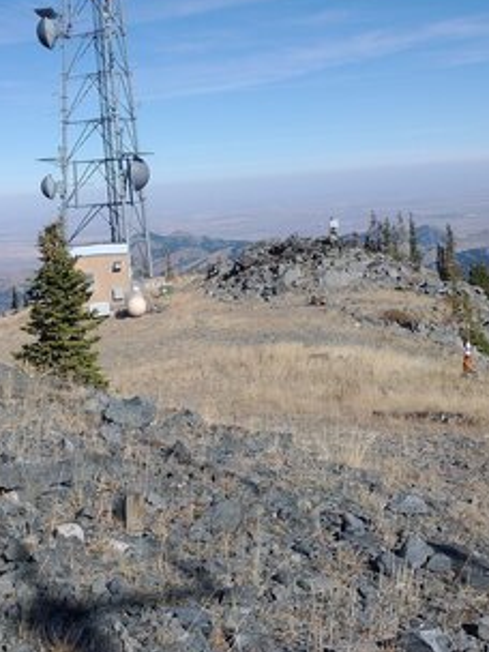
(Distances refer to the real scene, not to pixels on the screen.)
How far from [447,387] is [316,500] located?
16.0 meters

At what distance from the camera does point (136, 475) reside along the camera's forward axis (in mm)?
9133

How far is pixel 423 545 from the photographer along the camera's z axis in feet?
26.4

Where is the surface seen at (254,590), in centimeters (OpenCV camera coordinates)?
(7, 198, 664)

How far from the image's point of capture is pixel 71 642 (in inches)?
219

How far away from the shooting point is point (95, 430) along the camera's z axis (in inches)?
444

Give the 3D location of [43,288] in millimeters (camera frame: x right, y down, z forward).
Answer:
(-4513, -837, 19462)

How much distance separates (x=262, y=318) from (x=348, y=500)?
2906cm

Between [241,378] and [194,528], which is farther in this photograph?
[241,378]

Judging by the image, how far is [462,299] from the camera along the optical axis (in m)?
42.2

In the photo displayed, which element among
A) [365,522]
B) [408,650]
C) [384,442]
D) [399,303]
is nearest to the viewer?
[408,650]

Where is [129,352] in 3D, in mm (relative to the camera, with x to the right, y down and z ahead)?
(-4284, 1006, 32461)

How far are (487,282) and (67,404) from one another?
225 ft

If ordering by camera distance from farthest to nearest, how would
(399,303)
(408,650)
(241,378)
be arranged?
(399,303) → (241,378) → (408,650)

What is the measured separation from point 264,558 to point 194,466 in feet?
9.06

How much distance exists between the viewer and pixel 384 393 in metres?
23.2

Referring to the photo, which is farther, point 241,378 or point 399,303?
point 399,303

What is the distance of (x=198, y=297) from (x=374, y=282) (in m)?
9.39

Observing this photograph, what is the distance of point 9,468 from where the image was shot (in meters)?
8.38

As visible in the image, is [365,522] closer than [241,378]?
Yes

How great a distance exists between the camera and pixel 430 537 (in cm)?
891

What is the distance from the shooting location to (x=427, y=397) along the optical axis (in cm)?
2267

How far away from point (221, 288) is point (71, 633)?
42445 mm
